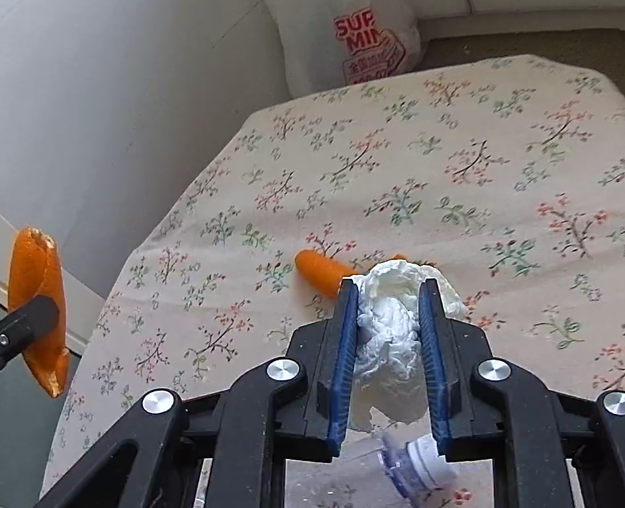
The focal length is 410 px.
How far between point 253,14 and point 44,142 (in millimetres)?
521

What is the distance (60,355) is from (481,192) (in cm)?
32.2

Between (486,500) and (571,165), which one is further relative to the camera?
(571,165)

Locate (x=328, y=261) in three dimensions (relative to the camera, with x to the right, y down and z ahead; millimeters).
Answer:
(12, 6, 322)

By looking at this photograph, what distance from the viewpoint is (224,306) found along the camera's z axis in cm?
37.6

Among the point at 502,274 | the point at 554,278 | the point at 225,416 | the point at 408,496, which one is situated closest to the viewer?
the point at 225,416

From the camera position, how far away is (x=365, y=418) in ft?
0.425

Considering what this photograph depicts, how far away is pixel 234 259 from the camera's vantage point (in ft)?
1.331

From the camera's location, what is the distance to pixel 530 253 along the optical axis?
262 millimetres

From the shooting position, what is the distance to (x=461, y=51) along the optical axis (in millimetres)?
827

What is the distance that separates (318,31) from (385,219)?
0.571 m

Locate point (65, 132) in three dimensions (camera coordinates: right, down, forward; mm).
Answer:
(-377, -159, 508)

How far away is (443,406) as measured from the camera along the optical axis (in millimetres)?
74

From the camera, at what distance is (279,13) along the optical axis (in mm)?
737

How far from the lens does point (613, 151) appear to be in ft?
0.873

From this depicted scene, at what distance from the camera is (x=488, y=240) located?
28.5cm

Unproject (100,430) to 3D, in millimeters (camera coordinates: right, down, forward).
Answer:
(-234, 193, 368)

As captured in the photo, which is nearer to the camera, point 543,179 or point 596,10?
point 543,179

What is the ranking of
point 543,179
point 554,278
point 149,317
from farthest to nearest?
point 149,317, point 543,179, point 554,278

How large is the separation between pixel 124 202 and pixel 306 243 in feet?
1.293

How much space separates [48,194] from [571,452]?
63.1 cm

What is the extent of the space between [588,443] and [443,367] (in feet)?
0.117
